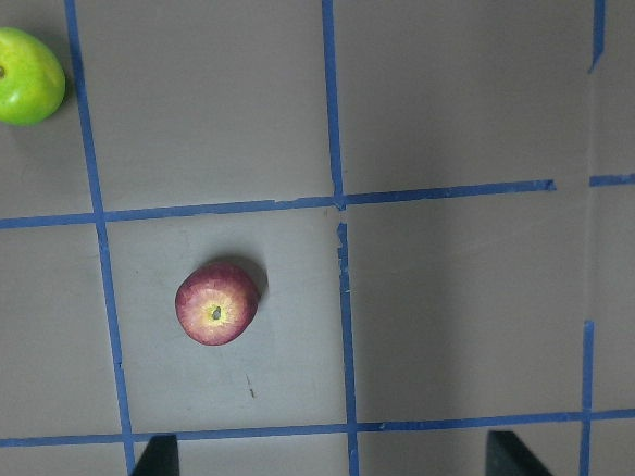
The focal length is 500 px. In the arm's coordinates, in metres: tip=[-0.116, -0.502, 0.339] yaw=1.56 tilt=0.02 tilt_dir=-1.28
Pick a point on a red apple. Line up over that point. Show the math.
Red apple: pixel (218, 296)
Going straight down, the gripper lands at: (313, 278)
Gap right in the image: about -0.086 m
Gap up in the image: about -0.005 m
Image right, in the arm's axes = (cos(yaw), sin(yaw)) = (cos(1.56), sin(1.56)) = (0.011, 1.000)
Image up, in the arm's axes = (-sin(yaw), cos(yaw)) = (-1.000, 0.011)
Move = gap right * image right + gap up * image up = -0.086 * (0.011, 1.000) + (-0.005) * (-1.000, 0.011) = (0.004, -0.086) m
Goal = tip + move = (-0.116, -0.502) + (0.004, -0.086) = (-0.112, -0.588) m
Length of the move = sqrt(0.004^2 + (-0.086)^2) = 0.086 m
Lined up before moving (within 0.02 m)? 0.086 >= 0.02, so no
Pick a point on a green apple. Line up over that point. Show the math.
Green apple: pixel (12, 76)
Going straight down, the gripper lands at: (313, 278)
Gap right in the image: about -0.254 m
Gap up in the image: about 0.187 m
Image right, in the arm's axes = (cos(yaw), sin(yaw)) = (cos(1.56), sin(1.56)) = (0.011, 1.000)
Image up, in the arm's axes = (-sin(yaw), cos(yaw)) = (-1.000, 0.011)
Move = gap right * image right + gap up * image up = -0.254 * (0.011, 1.000) + 0.187 * (-1.000, 0.011) = (-0.190, -0.252) m
Goal = tip + move = (-0.116, -0.502) + (-0.190, -0.252) = (-0.306, -0.754) m
Length of the move = sqrt((-0.190)^2 + (-0.252)^2) = 0.316 m
Lined up before moving (within 0.02 m)? 0.316 >= 0.02, so no
